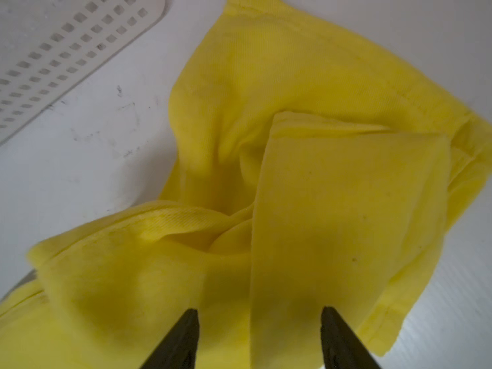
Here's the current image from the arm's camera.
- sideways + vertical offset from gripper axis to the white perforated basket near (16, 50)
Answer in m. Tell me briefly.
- You'd move 0.162 m to the left and 0.102 m up.
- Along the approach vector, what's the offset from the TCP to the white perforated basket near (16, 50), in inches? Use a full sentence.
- To be level with the white perforated basket near (16, 50), the gripper must still advance 4.4 in.
